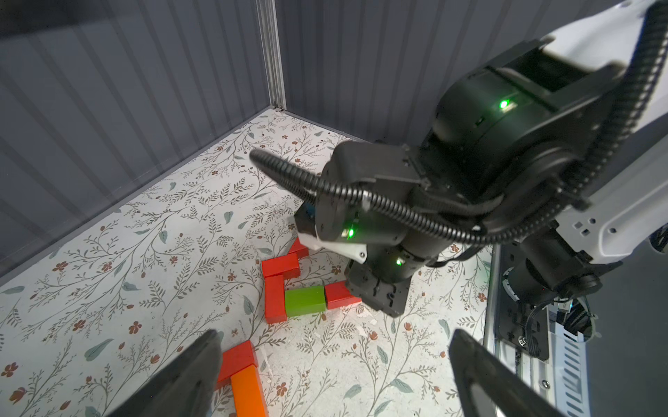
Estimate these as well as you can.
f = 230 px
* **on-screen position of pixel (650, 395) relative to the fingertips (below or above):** below
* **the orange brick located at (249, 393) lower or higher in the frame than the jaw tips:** lower
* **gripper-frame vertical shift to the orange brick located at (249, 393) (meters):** 0.225 down
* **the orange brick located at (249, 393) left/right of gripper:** left
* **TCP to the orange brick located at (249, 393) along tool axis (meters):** 0.093
